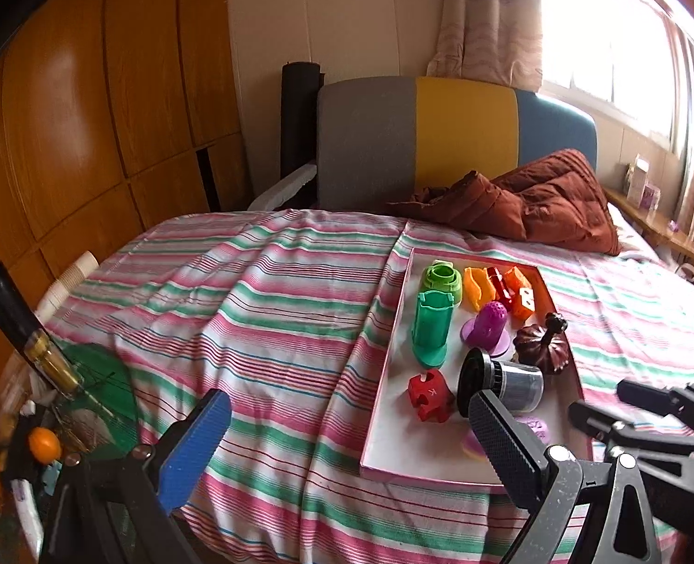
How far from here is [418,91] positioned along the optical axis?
0.850 metres

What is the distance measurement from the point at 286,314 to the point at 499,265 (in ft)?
0.964

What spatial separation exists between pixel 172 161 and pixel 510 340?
3.914 feet

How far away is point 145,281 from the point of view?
0.449m

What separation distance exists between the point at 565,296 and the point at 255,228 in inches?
22.05

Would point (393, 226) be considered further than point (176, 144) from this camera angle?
No

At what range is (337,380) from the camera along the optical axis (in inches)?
10.21

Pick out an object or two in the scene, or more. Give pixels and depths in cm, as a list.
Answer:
- striped bedspread (268, 317): 34.4 cm

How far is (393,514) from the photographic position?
15.1 centimetres

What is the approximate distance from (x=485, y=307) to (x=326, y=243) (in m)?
0.298

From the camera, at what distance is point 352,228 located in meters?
0.523

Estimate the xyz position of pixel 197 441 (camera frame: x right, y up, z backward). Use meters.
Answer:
(-0.050, -0.051, -0.073)

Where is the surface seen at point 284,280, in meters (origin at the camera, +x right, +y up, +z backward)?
(-0.090, 0.003, -0.407)

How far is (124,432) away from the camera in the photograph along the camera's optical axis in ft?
0.668

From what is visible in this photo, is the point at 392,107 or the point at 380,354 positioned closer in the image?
the point at 380,354

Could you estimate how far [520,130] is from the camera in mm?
785

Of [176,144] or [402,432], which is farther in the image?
[176,144]

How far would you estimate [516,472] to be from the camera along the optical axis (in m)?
0.060
